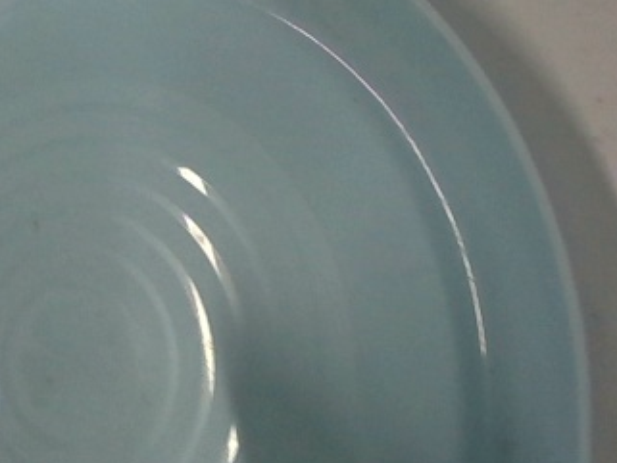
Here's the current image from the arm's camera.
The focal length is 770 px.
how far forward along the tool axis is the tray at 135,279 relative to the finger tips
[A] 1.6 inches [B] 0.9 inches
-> [A]
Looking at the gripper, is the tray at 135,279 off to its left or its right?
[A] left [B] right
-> [A]
